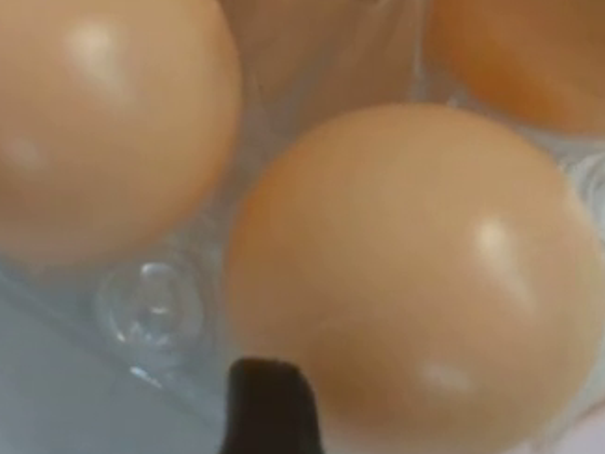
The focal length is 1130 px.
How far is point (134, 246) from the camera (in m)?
0.139
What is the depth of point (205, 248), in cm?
15.7
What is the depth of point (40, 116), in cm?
12.5
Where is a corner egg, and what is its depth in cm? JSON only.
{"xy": [416, 280], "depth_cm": 11.9}
